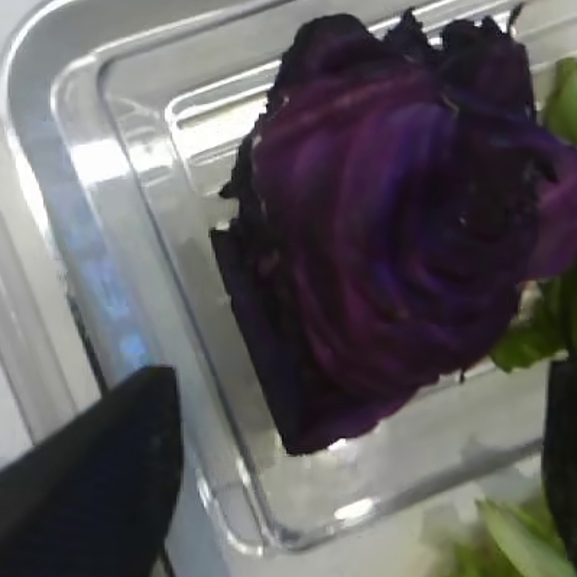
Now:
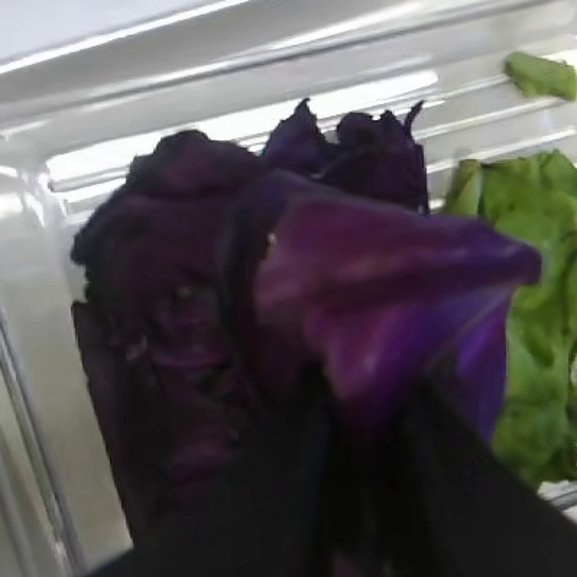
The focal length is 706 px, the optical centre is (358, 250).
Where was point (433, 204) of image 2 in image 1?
[537, 105]
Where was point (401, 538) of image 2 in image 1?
on the gripper
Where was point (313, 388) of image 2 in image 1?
on the gripper
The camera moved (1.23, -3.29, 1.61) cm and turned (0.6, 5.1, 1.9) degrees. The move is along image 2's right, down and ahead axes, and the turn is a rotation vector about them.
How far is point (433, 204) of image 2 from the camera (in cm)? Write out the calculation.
Same point in image 1: (537, 105)
Lens distortion: small
With the camera's turn undone = (537, 105) rotated by (-0.6, -5.1, -1.9) degrees = (466, 111)
Parallax in y = 111 − 204 = -93 px
Pixels from centre = 111 − 250 = -139 px
Depth = (focal length × move down − pixels from centre × move ahead) / parallax = (706 × (-3.29) − (-139) × 1.61) / (-93) = (-2322.74 − (-223.79)) / (-93) = -2098.95 / (-93) = 22.6 cm
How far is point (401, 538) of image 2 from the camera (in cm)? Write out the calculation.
Same point in image 1: it moves with the camera, so can't triangulate
Estimated depth ≈ 9.7 cm
